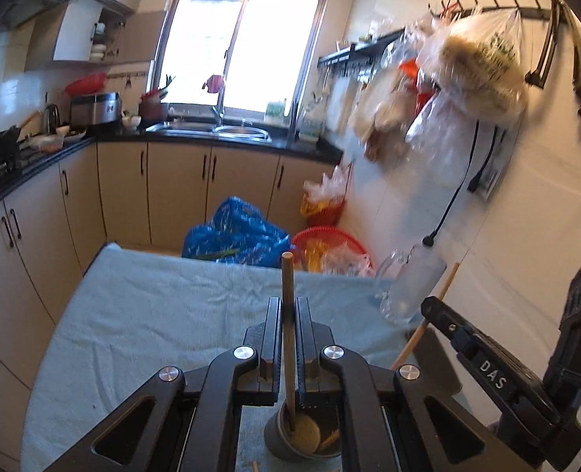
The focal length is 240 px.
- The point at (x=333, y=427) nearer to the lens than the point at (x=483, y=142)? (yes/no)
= yes
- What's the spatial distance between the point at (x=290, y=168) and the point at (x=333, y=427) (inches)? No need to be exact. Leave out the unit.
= 49
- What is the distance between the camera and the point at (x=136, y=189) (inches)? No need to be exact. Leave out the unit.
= 47
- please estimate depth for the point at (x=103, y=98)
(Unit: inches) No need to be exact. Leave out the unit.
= 35
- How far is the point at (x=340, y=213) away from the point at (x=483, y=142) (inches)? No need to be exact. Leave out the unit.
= 33
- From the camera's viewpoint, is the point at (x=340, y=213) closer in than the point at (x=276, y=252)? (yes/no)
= no
